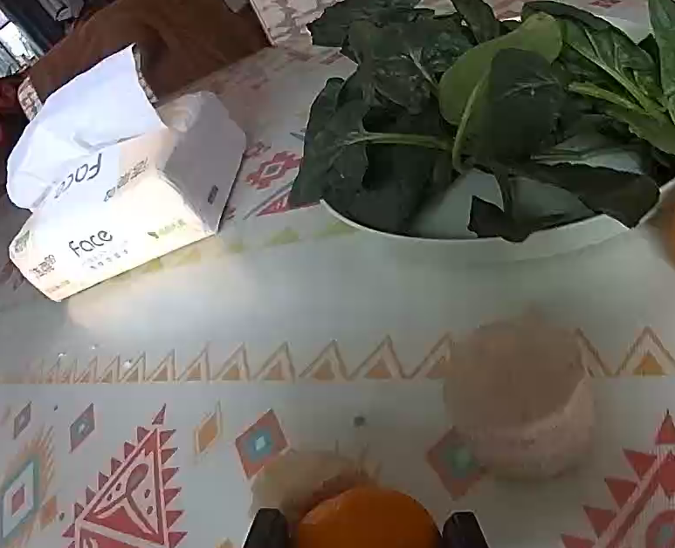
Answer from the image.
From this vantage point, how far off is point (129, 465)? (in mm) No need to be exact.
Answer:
195 mm
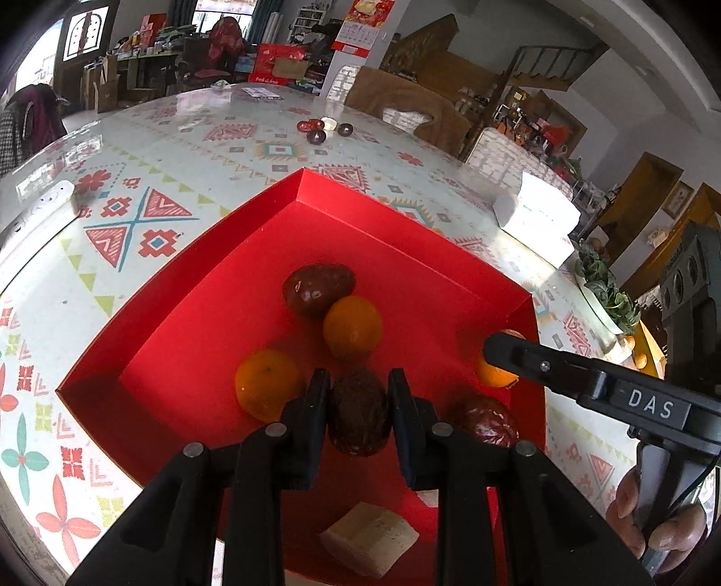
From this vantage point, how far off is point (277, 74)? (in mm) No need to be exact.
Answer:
1768 mm
